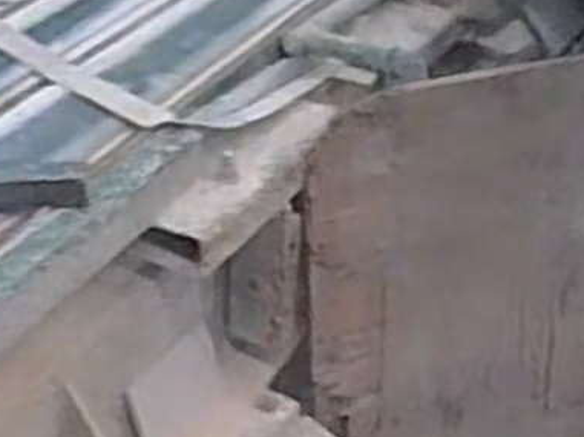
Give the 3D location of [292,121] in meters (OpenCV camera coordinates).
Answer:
(0.000, -0.103, 1.205)

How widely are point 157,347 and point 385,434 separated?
34.5 cm

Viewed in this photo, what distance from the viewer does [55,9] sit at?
1.346m

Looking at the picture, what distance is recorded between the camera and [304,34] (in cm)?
128.4

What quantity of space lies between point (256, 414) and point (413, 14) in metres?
0.534

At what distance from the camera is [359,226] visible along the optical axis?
1.249 meters

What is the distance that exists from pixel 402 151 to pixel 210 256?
26.2cm

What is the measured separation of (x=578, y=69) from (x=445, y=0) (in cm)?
25.9

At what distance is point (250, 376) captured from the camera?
1.329 metres

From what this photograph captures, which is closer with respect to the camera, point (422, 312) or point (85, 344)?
point (85, 344)

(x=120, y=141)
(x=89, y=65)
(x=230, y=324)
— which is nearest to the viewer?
(x=120, y=141)

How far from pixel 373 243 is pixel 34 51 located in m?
0.432

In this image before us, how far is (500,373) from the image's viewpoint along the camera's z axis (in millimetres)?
1425

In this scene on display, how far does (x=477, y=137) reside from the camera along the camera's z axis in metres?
1.247

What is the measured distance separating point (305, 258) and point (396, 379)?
219 millimetres

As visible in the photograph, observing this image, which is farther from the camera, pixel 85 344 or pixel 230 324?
pixel 230 324

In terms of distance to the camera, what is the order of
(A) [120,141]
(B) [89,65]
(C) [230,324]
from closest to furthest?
(A) [120,141] → (B) [89,65] → (C) [230,324]

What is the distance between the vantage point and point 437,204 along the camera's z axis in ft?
4.185

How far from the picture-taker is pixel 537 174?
50.78 inches

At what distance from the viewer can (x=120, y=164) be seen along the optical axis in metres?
1.046

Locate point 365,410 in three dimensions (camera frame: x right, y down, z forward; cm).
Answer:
(8.7, 22.9, 137.0)

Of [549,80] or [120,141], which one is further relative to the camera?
[549,80]

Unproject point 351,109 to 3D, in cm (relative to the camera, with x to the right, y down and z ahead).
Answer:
(6.2, -11.4, 119.0)
